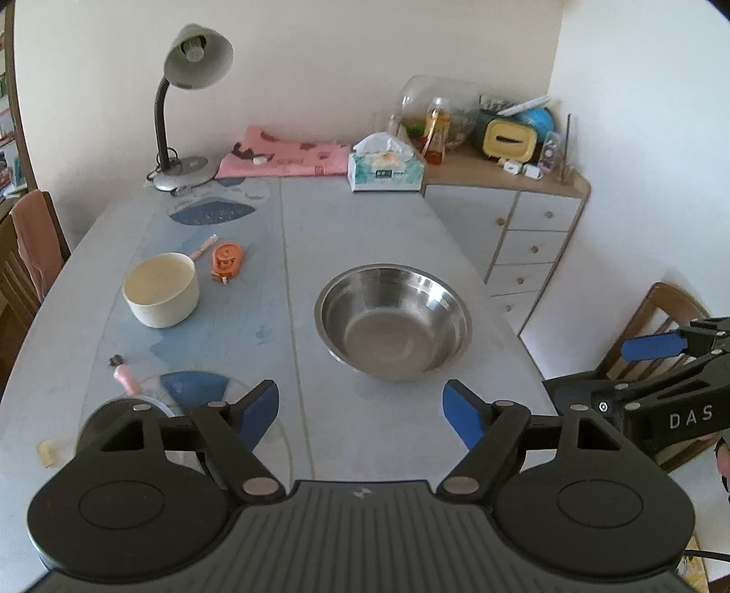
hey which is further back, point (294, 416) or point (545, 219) Point (545, 219)
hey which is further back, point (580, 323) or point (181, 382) Point (580, 323)
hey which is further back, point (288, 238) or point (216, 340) Point (288, 238)
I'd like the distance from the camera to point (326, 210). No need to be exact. Approximately 0.67 m
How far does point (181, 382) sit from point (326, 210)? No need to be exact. Approximately 0.44 m
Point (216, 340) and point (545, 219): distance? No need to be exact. Approximately 0.97 m
